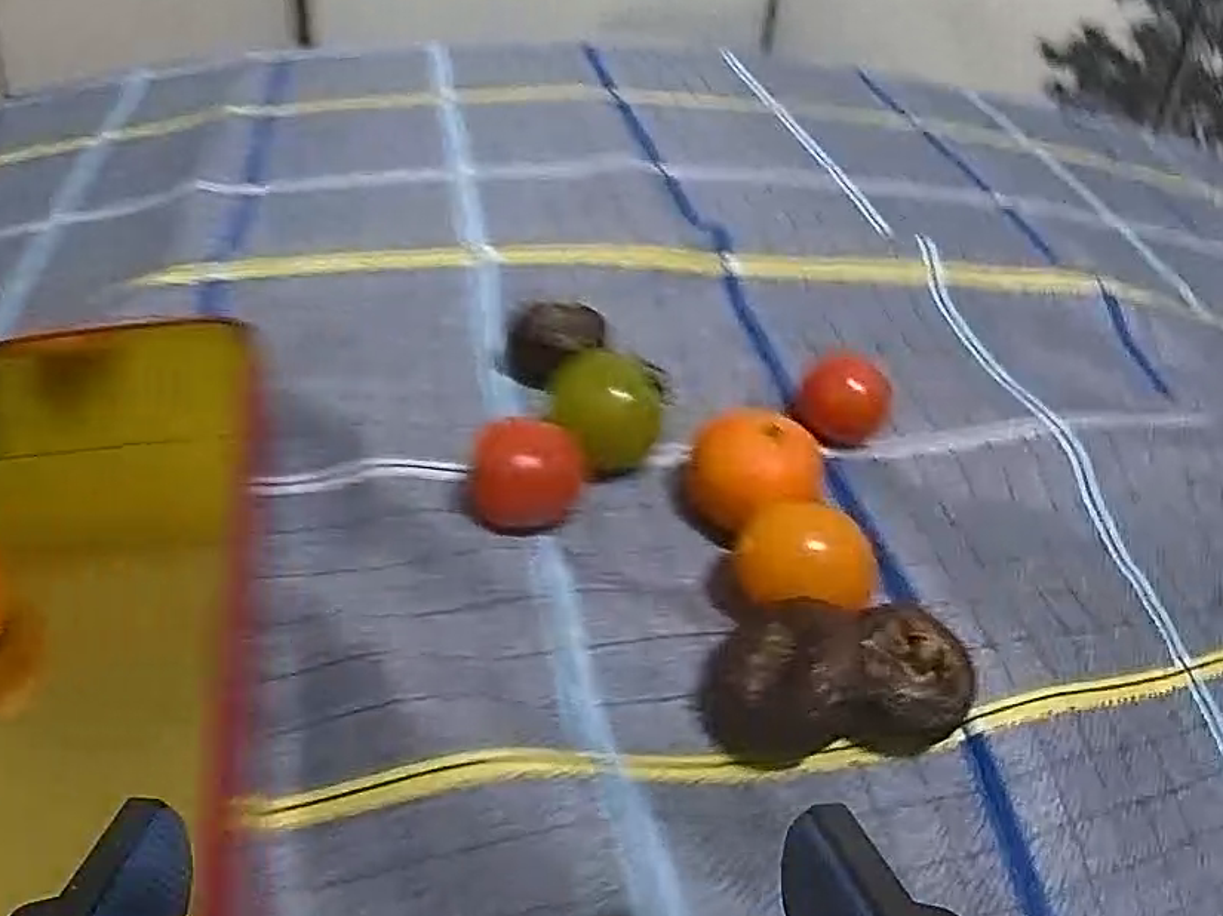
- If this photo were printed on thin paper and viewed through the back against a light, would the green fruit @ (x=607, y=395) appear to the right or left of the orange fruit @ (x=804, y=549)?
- Right.
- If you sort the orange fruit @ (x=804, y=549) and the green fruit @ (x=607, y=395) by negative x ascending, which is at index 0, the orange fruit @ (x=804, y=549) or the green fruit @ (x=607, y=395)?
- The orange fruit.
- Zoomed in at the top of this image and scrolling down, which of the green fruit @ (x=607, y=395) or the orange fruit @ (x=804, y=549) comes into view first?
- The green fruit.
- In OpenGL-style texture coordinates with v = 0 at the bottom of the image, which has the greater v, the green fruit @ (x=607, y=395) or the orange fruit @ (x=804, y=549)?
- The green fruit.
